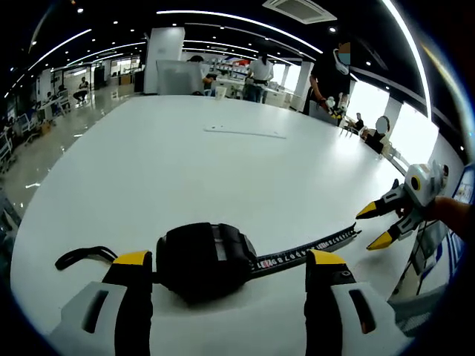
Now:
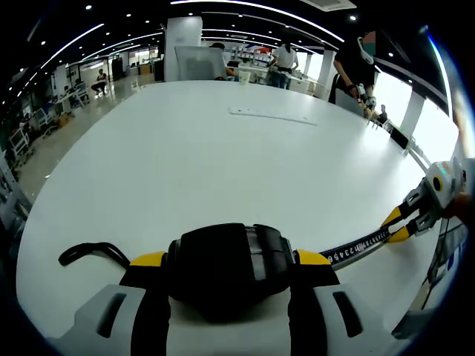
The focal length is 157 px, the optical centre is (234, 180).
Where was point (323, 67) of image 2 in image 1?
[300, 78]
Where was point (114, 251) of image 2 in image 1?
[109, 254]
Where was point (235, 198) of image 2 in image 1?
[211, 206]
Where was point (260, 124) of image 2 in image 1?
[234, 139]
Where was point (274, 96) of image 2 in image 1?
[248, 111]
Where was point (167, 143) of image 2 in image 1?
[149, 158]
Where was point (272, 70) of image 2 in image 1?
[248, 82]
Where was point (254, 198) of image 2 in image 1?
[227, 206]
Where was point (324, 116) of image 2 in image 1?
[296, 129]
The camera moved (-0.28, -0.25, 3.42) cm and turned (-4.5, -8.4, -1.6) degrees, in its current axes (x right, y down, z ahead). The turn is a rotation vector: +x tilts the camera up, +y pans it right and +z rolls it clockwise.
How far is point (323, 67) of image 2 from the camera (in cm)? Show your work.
Match in image 1: (300, 78)
Lens distortion: too large to triangulate
Depth ≈ 383.5 cm
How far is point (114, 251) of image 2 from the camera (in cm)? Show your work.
Match in image 1: (109, 254)
Lens distortion: too large to triangulate
Depth ≈ 11.0 cm
